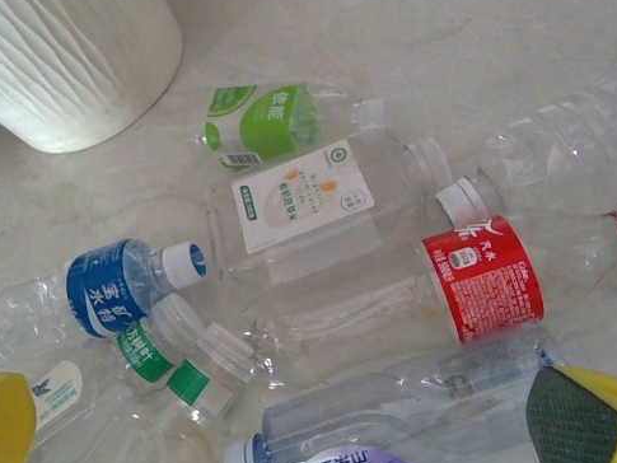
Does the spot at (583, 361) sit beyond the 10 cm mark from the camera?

Yes.

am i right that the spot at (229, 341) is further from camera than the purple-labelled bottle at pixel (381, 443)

Yes.

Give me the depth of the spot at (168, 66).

49.4 cm.

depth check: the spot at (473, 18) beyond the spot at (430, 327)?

Yes.

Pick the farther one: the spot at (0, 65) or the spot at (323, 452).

The spot at (0, 65).

